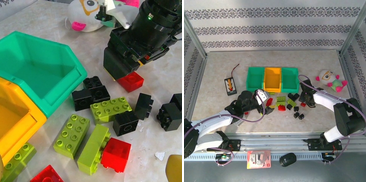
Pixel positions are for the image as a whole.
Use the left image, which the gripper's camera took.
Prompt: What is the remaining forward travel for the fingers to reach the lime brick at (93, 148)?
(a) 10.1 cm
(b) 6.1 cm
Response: a

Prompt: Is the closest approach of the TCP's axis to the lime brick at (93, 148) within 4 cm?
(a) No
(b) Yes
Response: a

